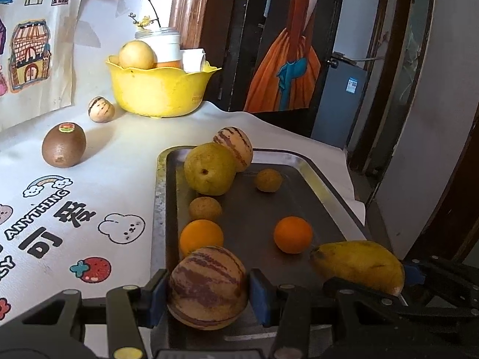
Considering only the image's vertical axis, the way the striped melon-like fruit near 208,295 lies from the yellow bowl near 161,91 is down.
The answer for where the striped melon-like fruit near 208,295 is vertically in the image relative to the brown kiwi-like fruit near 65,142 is down.
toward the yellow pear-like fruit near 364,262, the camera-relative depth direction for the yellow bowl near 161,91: closer
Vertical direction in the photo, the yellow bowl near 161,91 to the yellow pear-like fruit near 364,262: down.
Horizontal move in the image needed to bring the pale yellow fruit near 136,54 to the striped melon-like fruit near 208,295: right.
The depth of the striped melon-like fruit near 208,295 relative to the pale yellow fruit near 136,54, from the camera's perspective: closer.
